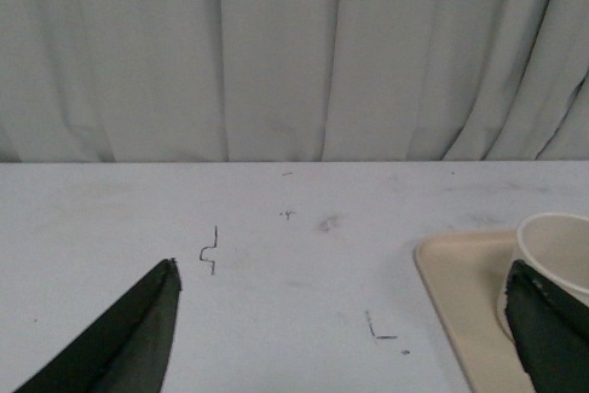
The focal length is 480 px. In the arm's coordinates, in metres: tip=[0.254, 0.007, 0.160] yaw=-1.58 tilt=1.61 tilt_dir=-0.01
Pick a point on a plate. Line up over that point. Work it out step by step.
Plate: pixel (457, 269)
Where the gripper would land: below the image
Error right in the image: about 0.161 m
Error up in the image: about 0.279 m
Image right, in the arm's axes = (cos(yaw), sin(yaw)) = (cos(-1.58), sin(-1.58)) = (-0.009, -1.000)
Image up, in the arm's axes = (-sin(yaw), cos(yaw)) = (1.000, -0.009)
Move = error right * image right + error up * image up = 0.161 * (-0.009, -1.000) + 0.279 * (1.000, -0.009) = (0.278, -0.164) m
New position = tip + move = (0.254, 0.007) + (0.278, -0.164) = (0.532, -0.157) m
Distance to move = sqrt(0.278^2 + (-0.164)^2) = 0.323 m
Lined up before the move (within 0.02 m)? 0.323 >= 0.02, so no
